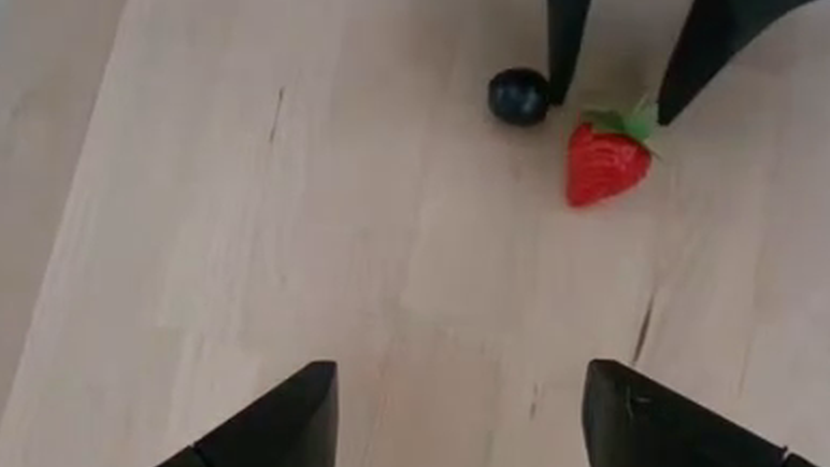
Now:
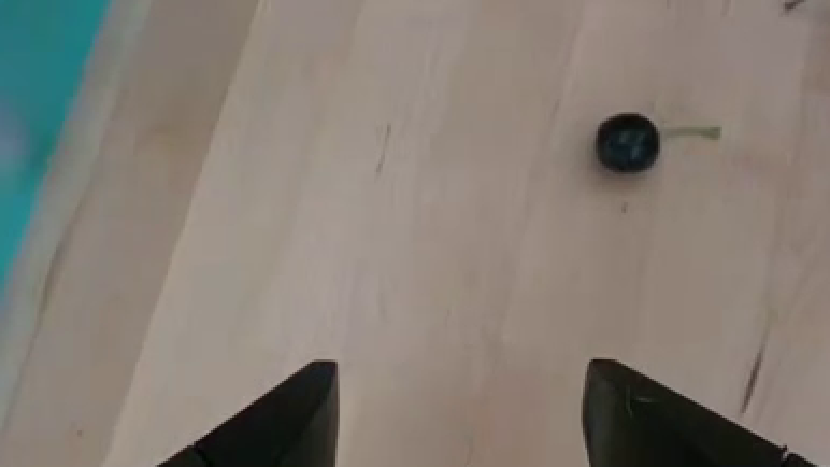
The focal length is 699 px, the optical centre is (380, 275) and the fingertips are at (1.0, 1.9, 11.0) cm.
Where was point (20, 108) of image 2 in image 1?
out of view
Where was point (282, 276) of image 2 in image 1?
[176, 251]
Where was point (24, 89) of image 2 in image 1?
out of view
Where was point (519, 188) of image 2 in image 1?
[414, 147]
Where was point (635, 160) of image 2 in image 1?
[526, 114]
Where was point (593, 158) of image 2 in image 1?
[486, 114]
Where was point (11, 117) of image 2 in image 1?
out of view
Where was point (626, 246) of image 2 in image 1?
[521, 202]
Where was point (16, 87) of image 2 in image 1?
out of view
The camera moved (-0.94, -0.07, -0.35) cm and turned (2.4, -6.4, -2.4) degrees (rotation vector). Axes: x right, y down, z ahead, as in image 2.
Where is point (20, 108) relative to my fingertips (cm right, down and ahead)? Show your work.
In image 1: out of view, so can't triangulate
Estimated depth ≈ 27.2 cm
Right of the camera = (x - centre x) · depth / focal length = (20 - 380) · 27.2 / 699 = -14.0 cm
Down from the camera = (y - centre y) · depth / focal length = (108 - 275) · 27.2 / 699 = -6.5 cm
From the fingertips = (right, down, depth) - fingertips = (-14.0, -6.5, 27.2) - (1.0, 1.9, 11.0) = (-15.0, -8.4, 16.2) cm
Between the fingers? no
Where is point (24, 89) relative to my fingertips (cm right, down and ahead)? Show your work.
In image 1: out of view, so can't triangulate
Estimated depth ≈ 27.0 cm
Right of the camera ≈ -13.9 cm
Down from the camera ≈ -7.3 cm
From the fingertips = (right, down, depth) - fingertips = (-13.9, -7.3, 27.0) - (1.0, 1.9, 11.0) = (-14.9, -9.2, 16.0) cm
Between the fingers? no
